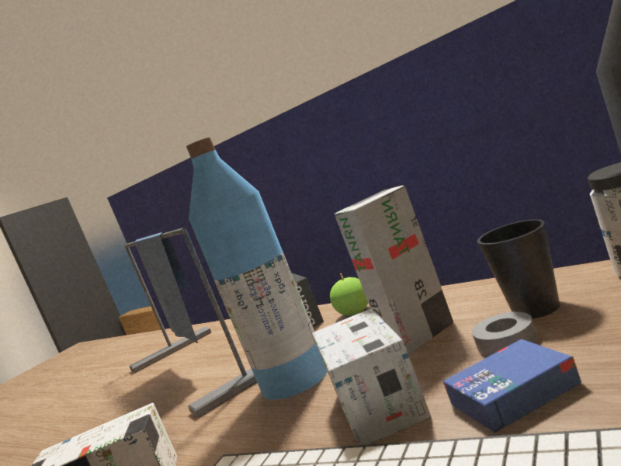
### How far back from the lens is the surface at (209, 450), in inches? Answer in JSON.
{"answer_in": 22.3}

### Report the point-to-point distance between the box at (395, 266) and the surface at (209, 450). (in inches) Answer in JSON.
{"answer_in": 11.1}

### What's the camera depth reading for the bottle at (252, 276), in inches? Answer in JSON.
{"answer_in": 23.8}

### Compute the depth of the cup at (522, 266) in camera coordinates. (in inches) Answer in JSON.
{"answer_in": 22.2}

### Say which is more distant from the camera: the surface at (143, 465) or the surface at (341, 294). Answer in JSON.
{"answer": "surface at (341, 294)"}

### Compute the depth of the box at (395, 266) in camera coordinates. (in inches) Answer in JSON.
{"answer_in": 24.1}

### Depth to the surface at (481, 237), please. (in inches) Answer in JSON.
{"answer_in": 24.1}

